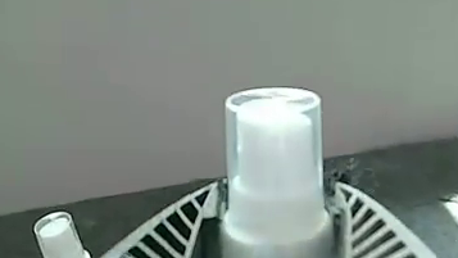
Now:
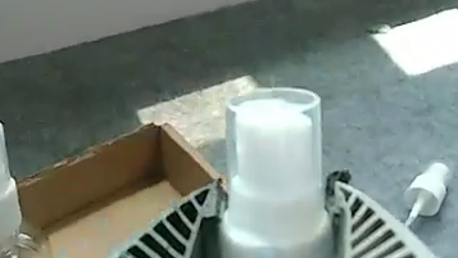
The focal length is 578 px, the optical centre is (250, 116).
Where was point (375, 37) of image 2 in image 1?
[446, 206]
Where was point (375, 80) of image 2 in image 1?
[447, 250]
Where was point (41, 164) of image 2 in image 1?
out of view
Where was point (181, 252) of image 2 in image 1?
on the gripper
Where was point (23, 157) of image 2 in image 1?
out of view
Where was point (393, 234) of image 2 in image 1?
on the gripper
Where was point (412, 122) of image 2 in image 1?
out of view
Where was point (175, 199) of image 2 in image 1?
out of view
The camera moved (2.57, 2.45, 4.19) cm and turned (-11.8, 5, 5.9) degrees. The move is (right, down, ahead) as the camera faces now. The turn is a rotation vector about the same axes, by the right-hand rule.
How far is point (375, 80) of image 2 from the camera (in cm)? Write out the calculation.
Match in image 1: (447, 250)
Lens distortion: small
Without the rotation = (447, 250) rotated by (11.8, -5, -5.9) degrees = (395, 110)
Disparity in y = 110 - 80 = 30 px
Pixels from centre = 110 - 116 = -6 px
Depth = (focal length · move down - pixels from centre · move ahead) / disparity = (578 · 2.45 - (-6) · 4.19) / 30 = (1416.1 - (-25.14)) / 30 = 1441.24 / 30 = 48.0 cm
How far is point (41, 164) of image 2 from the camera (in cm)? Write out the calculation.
Match in image 1: out of view, so can't triangulate
Depth by eye ≈ 38.6 cm
